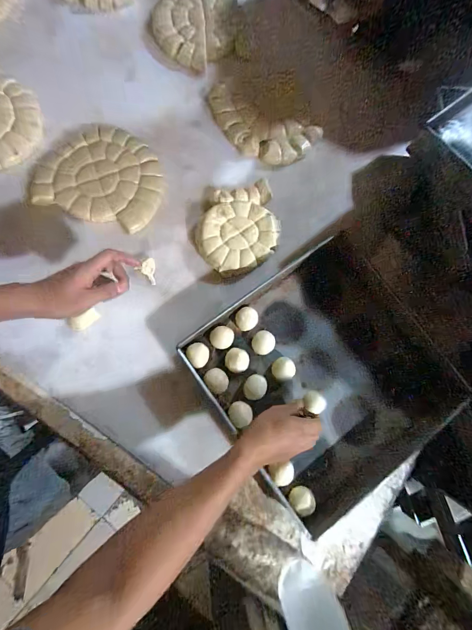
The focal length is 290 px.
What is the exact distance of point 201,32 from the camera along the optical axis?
0.655m

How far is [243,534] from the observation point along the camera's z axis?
516 mm

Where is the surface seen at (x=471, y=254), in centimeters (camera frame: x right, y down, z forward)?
(40.1, -10.2, 48.6)

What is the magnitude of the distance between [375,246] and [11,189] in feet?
2.468

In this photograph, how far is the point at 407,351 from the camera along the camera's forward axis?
544 mm

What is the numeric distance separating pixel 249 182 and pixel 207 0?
0.446 metres

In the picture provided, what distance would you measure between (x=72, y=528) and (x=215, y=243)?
1.279m

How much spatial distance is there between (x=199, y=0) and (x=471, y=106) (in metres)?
0.642

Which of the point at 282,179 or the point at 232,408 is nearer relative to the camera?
the point at 232,408

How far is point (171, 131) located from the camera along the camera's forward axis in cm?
63.6

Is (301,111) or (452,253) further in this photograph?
(301,111)

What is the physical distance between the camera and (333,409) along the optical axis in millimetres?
577

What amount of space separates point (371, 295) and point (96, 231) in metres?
0.580

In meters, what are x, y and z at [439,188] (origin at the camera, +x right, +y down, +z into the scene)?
(0.356, -0.221, 0.501)

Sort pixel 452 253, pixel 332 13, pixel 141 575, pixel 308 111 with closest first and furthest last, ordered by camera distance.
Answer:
1. pixel 141 575
2. pixel 452 253
3. pixel 332 13
4. pixel 308 111

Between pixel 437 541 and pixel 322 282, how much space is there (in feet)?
4.825

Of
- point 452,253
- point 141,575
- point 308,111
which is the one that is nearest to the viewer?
point 141,575

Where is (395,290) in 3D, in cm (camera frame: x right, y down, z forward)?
(30.5, -4.7, 54.8)

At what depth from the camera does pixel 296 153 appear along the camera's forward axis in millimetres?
663

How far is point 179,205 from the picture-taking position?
0.639 m

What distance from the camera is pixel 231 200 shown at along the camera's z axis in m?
0.613

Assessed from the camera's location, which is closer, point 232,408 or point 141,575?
point 141,575

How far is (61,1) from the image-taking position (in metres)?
0.684
